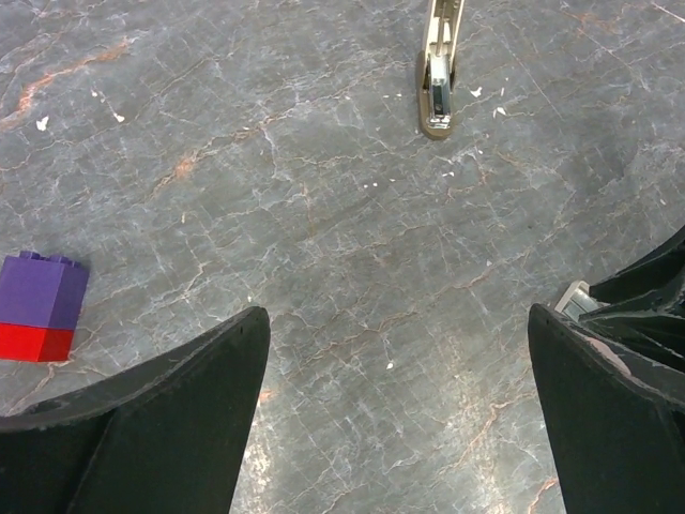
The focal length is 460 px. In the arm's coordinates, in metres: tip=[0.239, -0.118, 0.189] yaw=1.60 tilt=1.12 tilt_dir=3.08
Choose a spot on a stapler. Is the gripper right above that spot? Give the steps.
Stapler: pixel (439, 80)
Going straight down, the gripper lands at: (355, 344)
Error right in the image ≈ 0.059 m
Error up in the image ≈ 0.193 m
Image right, in the arm's axes = (cos(yaw), sin(yaw)) = (cos(1.60), sin(1.60)) = (-0.029, 1.000)
Image up, in the arm's axes = (-sin(yaw), cos(yaw)) = (-1.000, -0.029)
Move = error right × image right + error up × image up = 0.059 × (-0.029, 1.000) + 0.193 × (-1.000, -0.029) = (-0.195, 0.053) m
New position = tip + move = (0.239, -0.118) + (-0.195, 0.053) = (0.044, -0.065) m
Length of the move = √((-0.195)² + 0.053²) = 0.202 m
Lined up (within 0.02 m)? 0.202 ≥ 0.02, so no
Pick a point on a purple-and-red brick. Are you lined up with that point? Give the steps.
Purple-and-red brick: pixel (32, 322)
Going straight down, the gripper lands at: (355, 344)
Error right in the image ≈ -0.185 m
Error up in the image ≈ 0.009 m
Image right, in the arm's axes = (cos(yaw), sin(yaw)) = (cos(1.60), sin(1.60)) = (-0.029, 1.000)
Image up, in the arm's axes = (-sin(yaw), cos(yaw)) = (-1.000, -0.029)
Move = error right × image right + error up × image up = -0.185 × (-0.029, 1.000) + 0.009 × (-1.000, -0.029) = (-0.004, -0.185) m
New position = tip + move = (0.239, -0.118) + (-0.004, -0.185) = (0.235, -0.303) m
Length of the move = √((-0.004)² + (-0.185)²) = 0.185 m
Lined up (within 0.02 m)? 0.185 ≥ 0.02, so no
